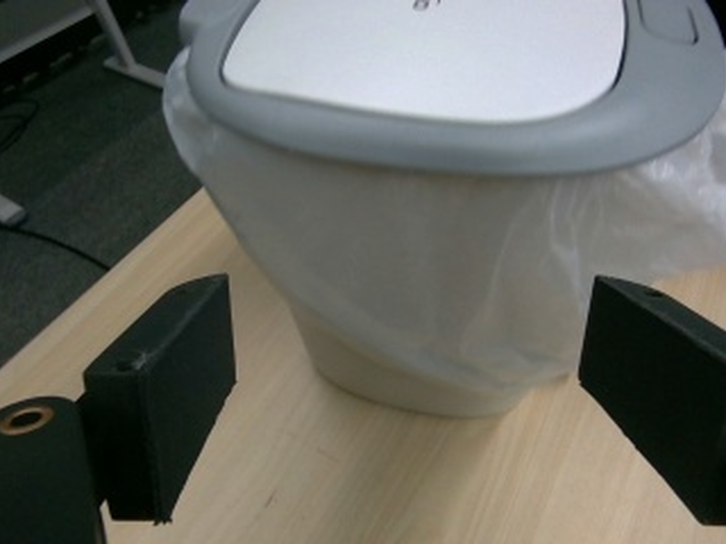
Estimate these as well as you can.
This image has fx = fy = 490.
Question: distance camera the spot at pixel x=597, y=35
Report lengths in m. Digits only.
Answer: 0.186

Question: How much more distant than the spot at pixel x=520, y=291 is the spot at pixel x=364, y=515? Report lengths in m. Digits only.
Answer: 0.125

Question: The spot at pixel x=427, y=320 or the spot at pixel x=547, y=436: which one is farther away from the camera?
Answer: spot at pixel x=547, y=436

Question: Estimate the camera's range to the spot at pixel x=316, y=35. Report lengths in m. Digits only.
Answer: 0.199

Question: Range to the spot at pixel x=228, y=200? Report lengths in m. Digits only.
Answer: 0.206

